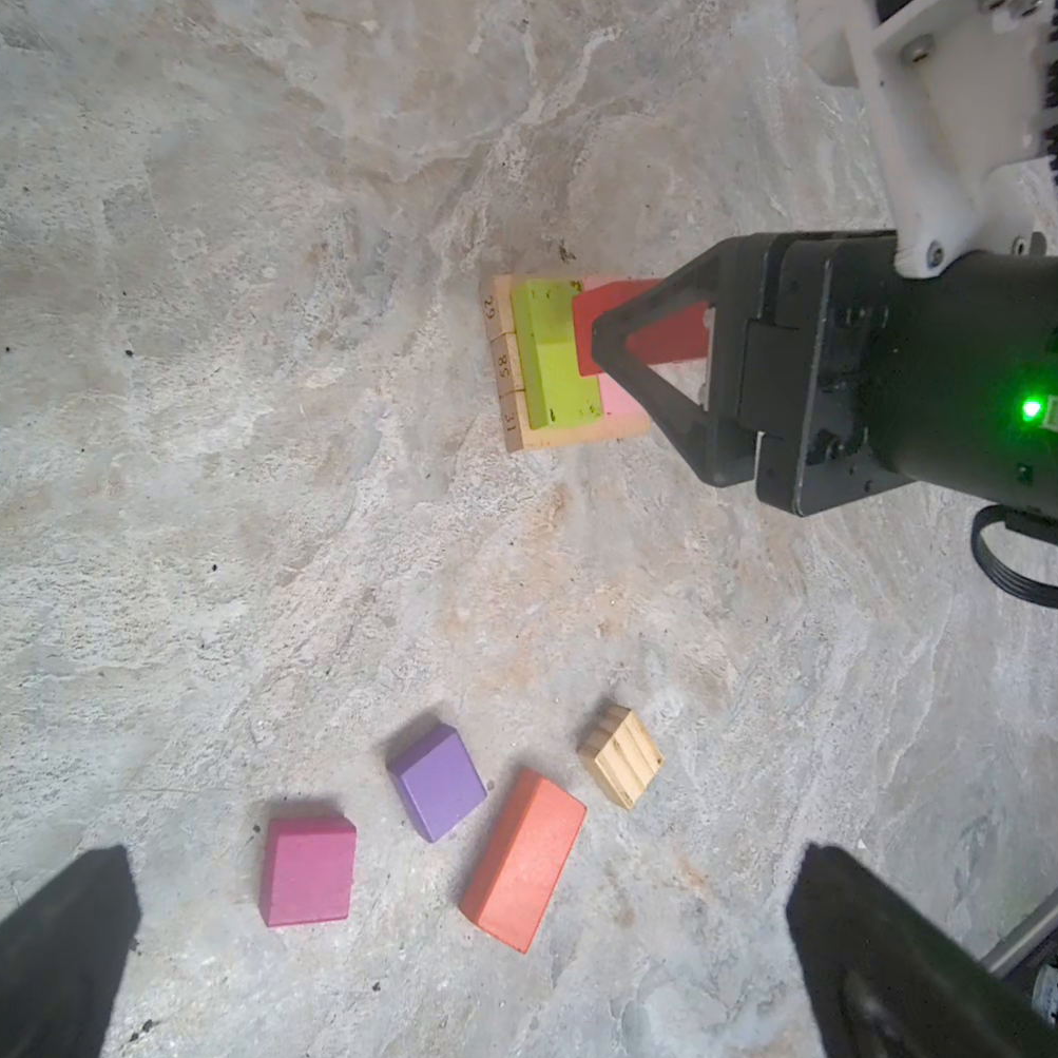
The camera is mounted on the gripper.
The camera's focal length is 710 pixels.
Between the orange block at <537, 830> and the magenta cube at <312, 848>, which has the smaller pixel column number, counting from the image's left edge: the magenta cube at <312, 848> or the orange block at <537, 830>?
the magenta cube
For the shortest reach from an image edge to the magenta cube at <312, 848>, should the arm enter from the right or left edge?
left
